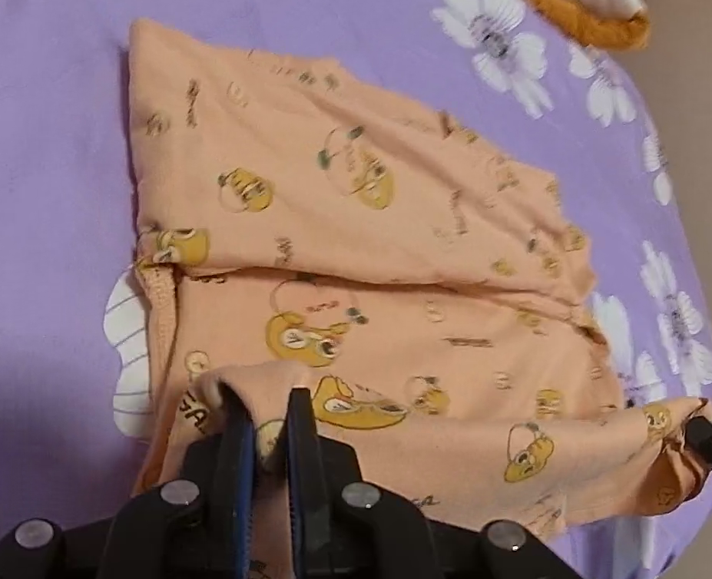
Work out how far pixel [108, 77] is from the camera's viewpoint. I need it in inches. A rough figure will do. Leave out the unit.
7
From the camera, how far is pixel [2, 266]? I need it in inches. A rough figure will do. Leave out the unit.
5
Guess how far pixel [309, 246] is from the lens. I need it in inches. A rough figure will do. Leave out the unit.
8
From where this photo was taken, how far away is pixel [316, 38]? I need it in inches. A rough figure will do. Leave out the unit.
12
Is pixel [140, 320] in excess of 10 inches from the lens? (yes/no)
No.
